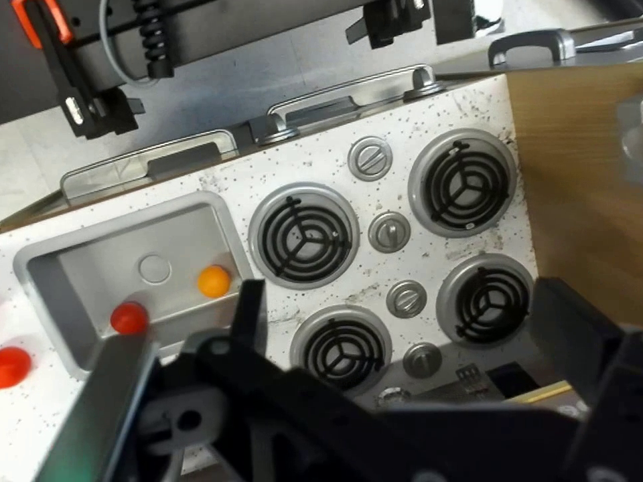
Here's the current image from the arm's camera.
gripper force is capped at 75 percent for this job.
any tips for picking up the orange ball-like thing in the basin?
grip it gently around the middle so it doesn't roll away or get squashed.
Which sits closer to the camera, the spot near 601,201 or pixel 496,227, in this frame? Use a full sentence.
Out of the spot near 601,201 and pixel 496,227, closest to the camera is the spot near 601,201.
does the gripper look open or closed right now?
it looks open
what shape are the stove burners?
they're round, with dark coils arranged in rings.
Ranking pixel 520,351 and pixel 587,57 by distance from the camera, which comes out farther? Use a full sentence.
Ranking pixel 520,351 and pixel 587,57 by depth, the farther comes out as pixel 520,351.
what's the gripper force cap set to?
75 percent
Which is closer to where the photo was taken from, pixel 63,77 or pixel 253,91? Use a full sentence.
Between pixel 63,77 and pixel 253,91, the one more in the foreground is pixel 63,77.
